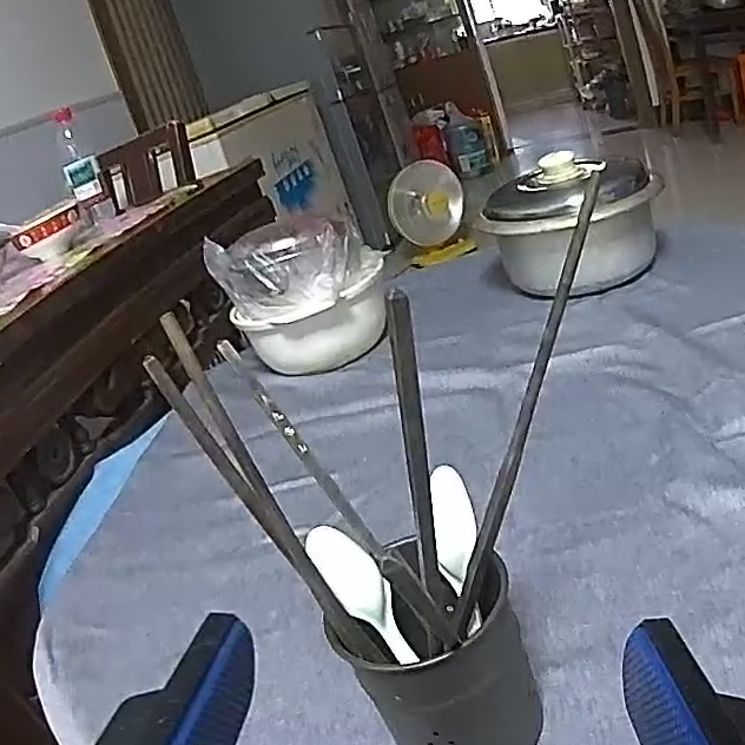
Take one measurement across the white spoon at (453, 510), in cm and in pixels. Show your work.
Real size ≈ 5.5 cm
Opposite edges: (449, 466), (462, 590)
Apparent size = √((462 − 449)² + (590 − 466)²) = 125 px
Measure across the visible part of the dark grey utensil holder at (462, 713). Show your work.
Real size ≈ 6.9 cm
Opposite edges: (382, 719), (525, 652)
Apparent size = √((525 − 382)² + (719 − 652)²) = 158 px
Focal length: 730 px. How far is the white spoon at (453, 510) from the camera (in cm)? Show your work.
Depth = focal length × real size ÷ apparent size = 730 × 5.5 ÷ 125 = 32.1 cm
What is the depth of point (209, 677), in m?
0.10
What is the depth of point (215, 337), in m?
1.01
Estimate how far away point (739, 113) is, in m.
3.89
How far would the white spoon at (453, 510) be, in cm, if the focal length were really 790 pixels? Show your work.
Depth = focal length × real size ÷ apparent size = 790 × 5.5 ÷ 125 = 34.8 cm
